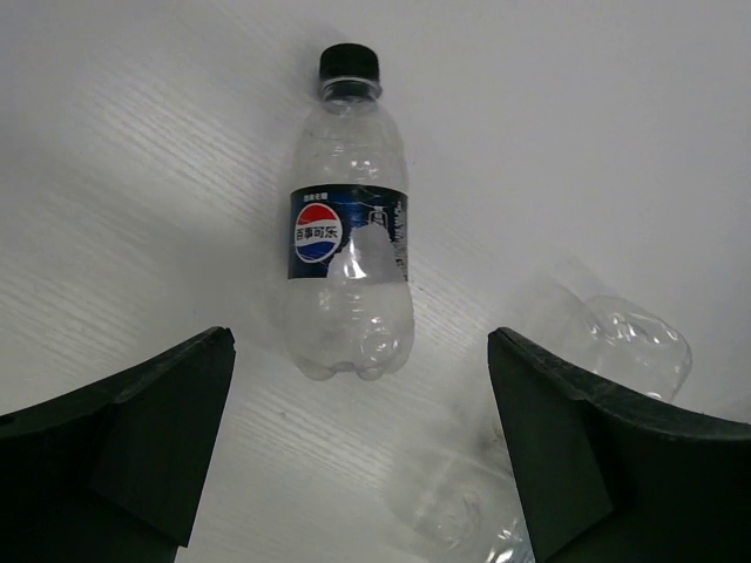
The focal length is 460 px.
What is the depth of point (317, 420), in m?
0.260
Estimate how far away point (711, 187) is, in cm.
35.2
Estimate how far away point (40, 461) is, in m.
0.067
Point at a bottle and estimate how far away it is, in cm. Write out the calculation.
Pixel: (347, 317)
Edges: (349, 43), (349, 371)
Span in the image = 371 - 43 = 328 px
Real span ≈ 15.0 cm
Distance from the camera = focal length · real span / span in the image = 460 · 15.0 / 328 = 21.0 cm
